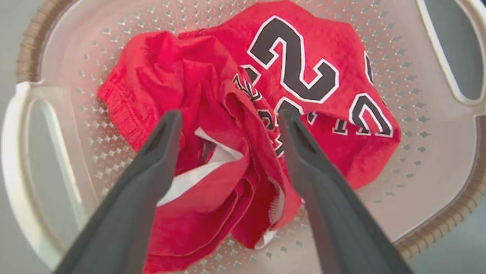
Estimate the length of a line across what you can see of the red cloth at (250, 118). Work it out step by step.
Physical size ≈ 15.6 cm
Endpoints: (225, 22), (279, 227)
Apparent size = √((279 − 225)² + (227 − 22)²) = 212 px
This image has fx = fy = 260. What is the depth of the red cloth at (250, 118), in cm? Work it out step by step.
Distance = focal length × physical size ÷ apparent size = 260 × 15.6 ÷ 212 = 19.1 cm
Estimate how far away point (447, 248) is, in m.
0.318
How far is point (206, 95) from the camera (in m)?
0.176
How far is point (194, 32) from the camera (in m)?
0.221
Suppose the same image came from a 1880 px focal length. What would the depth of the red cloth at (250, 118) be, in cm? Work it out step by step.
Distance = focal length × physical size ÷ apparent size = 1880 × 15.6 ÷ 212 = 138.3 cm
